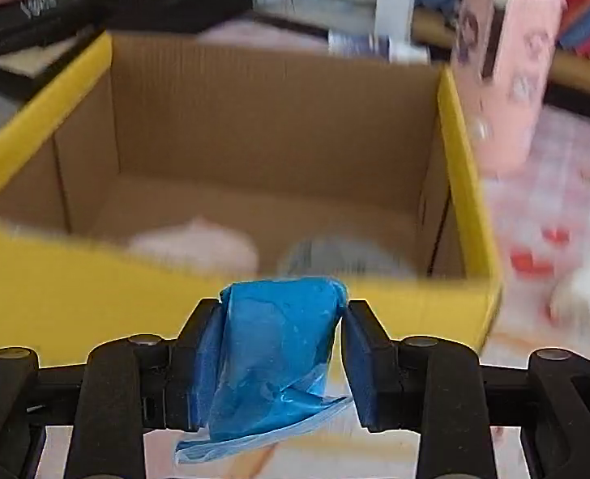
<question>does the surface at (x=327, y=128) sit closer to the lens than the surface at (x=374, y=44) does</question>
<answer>Yes.</answer>
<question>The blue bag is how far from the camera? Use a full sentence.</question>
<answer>Measured from the camera, the blue bag is 135 mm away.</answer>
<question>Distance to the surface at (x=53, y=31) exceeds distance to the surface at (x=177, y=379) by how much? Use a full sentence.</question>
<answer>Along the depth axis, the surface at (x=53, y=31) lies beyond the surface at (x=177, y=379) by 524 mm.</answer>
